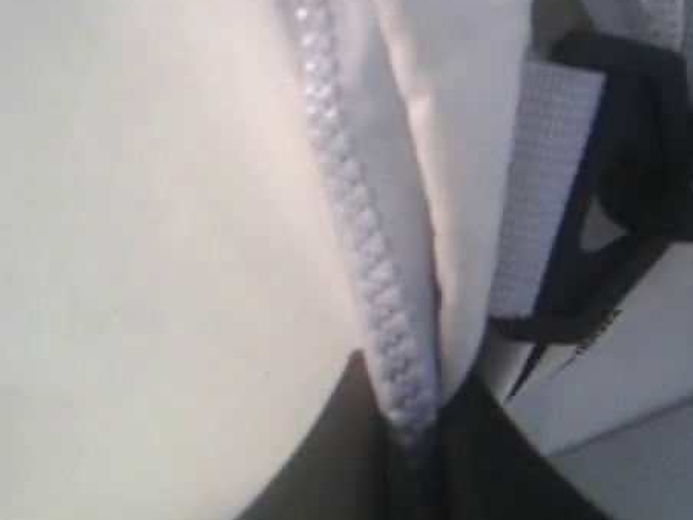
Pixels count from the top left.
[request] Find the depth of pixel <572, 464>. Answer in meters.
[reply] 0.173m
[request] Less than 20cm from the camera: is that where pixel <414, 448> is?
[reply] Yes
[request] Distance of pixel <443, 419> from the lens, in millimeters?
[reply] 94mm
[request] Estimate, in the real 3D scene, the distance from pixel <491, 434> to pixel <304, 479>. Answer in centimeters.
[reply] 2.3cm
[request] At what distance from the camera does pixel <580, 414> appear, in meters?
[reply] 0.170m
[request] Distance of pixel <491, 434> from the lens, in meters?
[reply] 0.090m
